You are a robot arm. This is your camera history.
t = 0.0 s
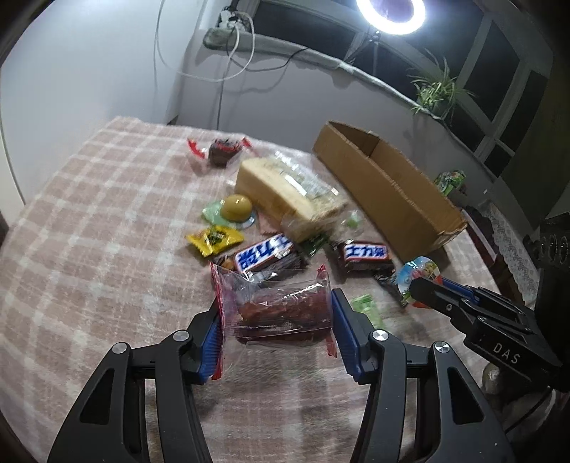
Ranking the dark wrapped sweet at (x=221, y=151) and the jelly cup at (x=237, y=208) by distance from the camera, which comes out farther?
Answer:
The dark wrapped sweet.
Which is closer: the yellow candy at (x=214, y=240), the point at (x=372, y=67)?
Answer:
The yellow candy at (x=214, y=240).
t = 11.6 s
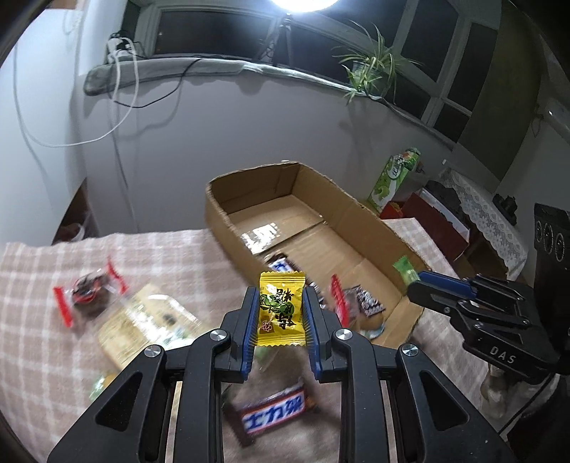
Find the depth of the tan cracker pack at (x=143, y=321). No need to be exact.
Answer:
14 centimetres.
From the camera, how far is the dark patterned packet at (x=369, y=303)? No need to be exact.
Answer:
22 centimetres.
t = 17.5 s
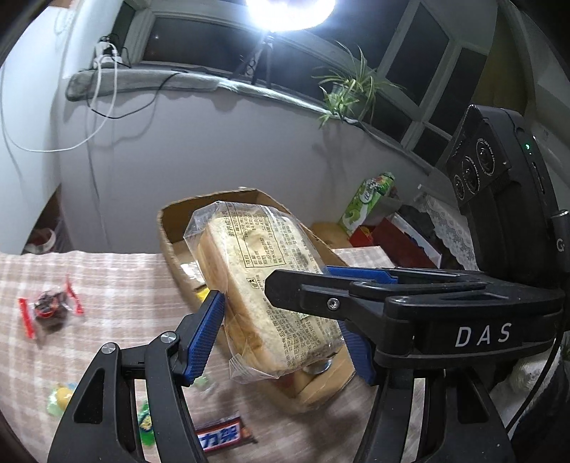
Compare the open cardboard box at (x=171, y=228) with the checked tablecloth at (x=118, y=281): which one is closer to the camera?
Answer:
The checked tablecloth.
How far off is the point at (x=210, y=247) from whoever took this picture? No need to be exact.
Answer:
12 centimetres.
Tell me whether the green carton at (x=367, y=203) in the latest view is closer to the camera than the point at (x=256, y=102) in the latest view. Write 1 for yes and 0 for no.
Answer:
0
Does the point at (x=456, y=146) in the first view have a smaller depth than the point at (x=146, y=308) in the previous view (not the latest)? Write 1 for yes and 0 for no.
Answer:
0
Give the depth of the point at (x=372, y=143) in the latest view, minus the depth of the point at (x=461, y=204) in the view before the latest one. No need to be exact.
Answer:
-16 centimetres.
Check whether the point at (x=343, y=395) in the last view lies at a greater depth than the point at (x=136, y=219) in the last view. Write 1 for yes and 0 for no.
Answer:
0
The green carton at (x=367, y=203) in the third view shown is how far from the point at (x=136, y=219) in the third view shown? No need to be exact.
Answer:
85 centimetres.
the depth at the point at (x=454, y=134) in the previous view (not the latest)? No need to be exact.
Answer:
141 centimetres.
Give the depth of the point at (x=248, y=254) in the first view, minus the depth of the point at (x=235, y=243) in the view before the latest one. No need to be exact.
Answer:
-5 centimetres.
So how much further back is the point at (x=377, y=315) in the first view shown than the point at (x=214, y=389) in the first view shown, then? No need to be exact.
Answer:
7 centimetres.
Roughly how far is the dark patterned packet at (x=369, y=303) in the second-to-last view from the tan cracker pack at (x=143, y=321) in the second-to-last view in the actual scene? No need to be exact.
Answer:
22 centimetres.
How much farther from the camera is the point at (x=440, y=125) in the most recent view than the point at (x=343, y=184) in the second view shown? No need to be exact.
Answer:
61 centimetres.
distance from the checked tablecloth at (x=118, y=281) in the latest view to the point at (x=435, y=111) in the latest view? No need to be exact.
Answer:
241 centimetres.
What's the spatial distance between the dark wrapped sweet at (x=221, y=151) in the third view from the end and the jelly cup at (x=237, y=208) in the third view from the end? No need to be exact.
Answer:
9 centimetres.
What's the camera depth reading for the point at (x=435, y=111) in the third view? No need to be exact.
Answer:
144 centimetres.
